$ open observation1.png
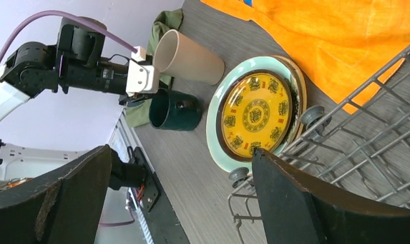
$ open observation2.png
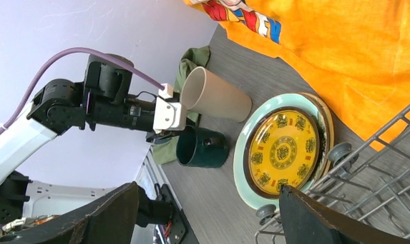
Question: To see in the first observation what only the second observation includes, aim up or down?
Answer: up

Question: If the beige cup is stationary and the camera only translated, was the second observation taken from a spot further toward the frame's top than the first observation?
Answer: yes

